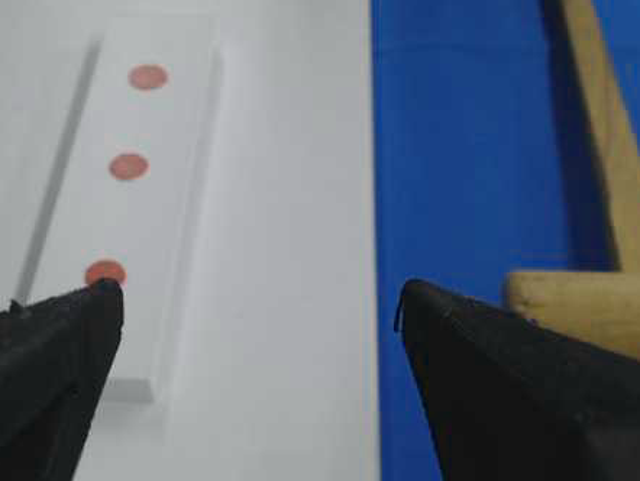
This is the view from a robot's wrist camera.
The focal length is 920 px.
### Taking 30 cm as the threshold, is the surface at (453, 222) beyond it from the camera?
yep

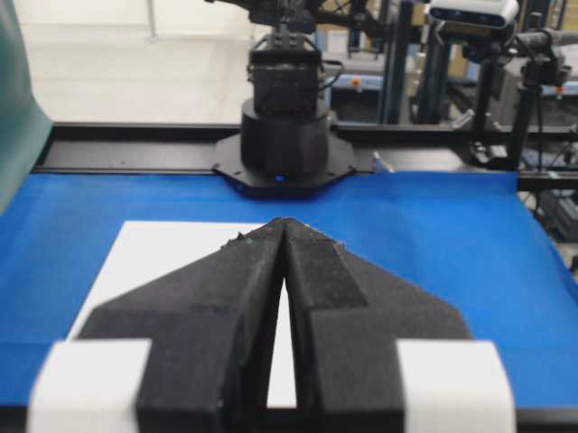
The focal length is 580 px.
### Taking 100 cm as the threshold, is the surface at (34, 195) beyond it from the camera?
nope

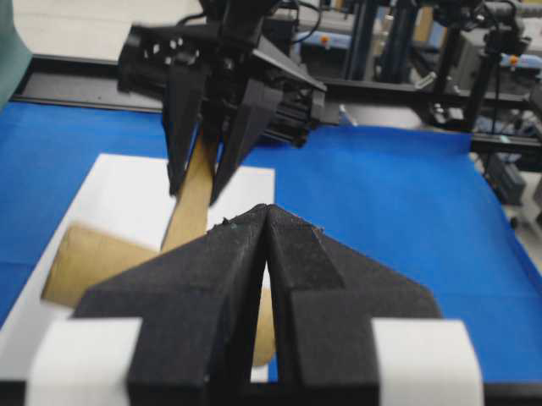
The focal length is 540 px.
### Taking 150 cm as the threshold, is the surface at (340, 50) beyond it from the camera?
yep

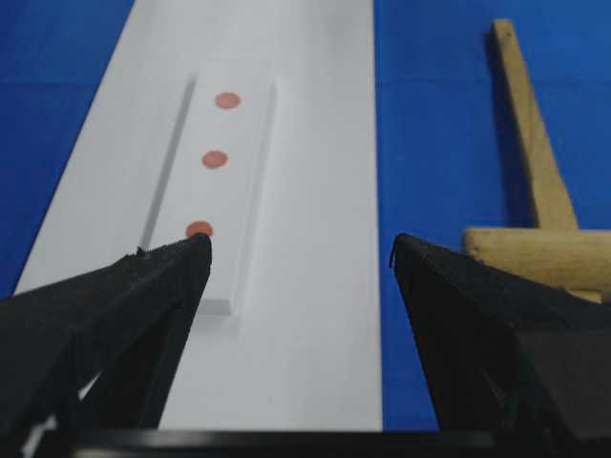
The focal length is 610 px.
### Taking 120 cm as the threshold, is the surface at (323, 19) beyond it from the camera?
nope

